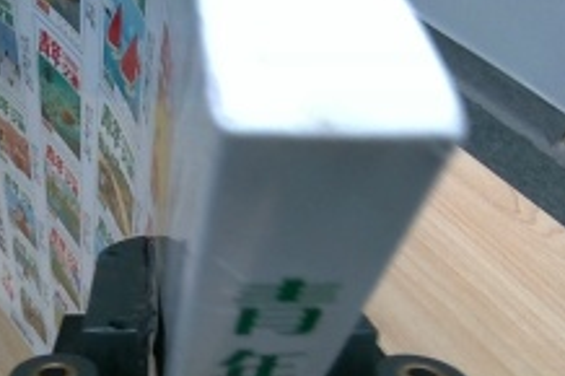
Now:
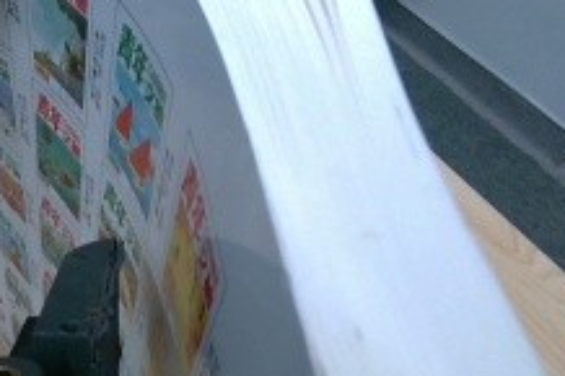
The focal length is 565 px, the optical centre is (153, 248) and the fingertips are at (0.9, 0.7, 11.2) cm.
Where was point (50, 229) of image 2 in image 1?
[54, 179]
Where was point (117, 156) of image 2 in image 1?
[111, 71]
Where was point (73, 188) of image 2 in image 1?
[74, 124]
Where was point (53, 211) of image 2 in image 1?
[56, 157]
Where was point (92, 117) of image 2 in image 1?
[87, 39]
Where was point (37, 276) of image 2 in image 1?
[43, 237]
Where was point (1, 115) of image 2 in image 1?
[6, 65]
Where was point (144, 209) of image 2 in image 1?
[134, 114]
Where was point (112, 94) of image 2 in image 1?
[104, 5]
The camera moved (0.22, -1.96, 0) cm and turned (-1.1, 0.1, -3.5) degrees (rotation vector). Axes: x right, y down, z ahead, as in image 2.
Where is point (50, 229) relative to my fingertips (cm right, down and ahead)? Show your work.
Same point in image 1: (54, 179)
Lens distortion: small
With the camera's turn undone = (54, 179) rotated by (1.1, -0.1, 3.5) degrees = (57, 162)
Shift in y = 162 − 229 = -67 px
Pixels from centre = 162 − 248 = -86 px
Depth = (focal length × move down − pixels from centre × move ahead) / shift = (565 × (-1.96) − (-86) × 0) / (-67) = (-1107.4 − 0) / (-67) = -1107.4 / (-67) = 16.5 cm
Right of the camera = (x − centre x) × depth / focal length = (50 − 153) × 16.5 / 565 = -3.0 cm
Down from the camera = (y − centre y) × depth / focal length = (229 − 248) × 16.5 / 565 = -0.6 cm
From the fingertips = (right, down, depth) − fingertips = (-3.0, -0.6, 16.5) − (0.9, 0.7, 11.2) = (-3.9, -1.3, 5.3) cm
Would closing now pinch that exact spot? no
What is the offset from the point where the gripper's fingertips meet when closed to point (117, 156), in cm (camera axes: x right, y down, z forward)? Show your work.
Same point in image 1: (111, 71)
Lens distortion: small
With the camera's turn undone = (111, 71) rotated by (1.1, -0.1, 3.5) degrees = (121, 57)
Shift in y = 57 − 156 = -99 px
Pixels from centre = 57 − 248 = -191 px
Depth = (focal length × move down − pixels from centre × move ahead) / shift = (565 × (-1.96) − (-191) × 0) / (-99) = (-1107.4 − 0) / (-99) = -1107.4 / (-99) = 11.2 cm
Right of the camera = (x − centre x) × depth / focal length = (117 − 153) × 11.2 / 565 = -0.7 cm
Down from the camera = (y − centre y) × depth / focal length = (156 − 248) × 11.2 / 565 = -1.8 cm
From the fingertips = (right, down, depth) − fingertips = (-0.7, -1.8, 11.2) − (0.9, 0.7, 11.2) = (-1.6, -2.5, 0.0) cm
Would closing now pinch that exact spot? no
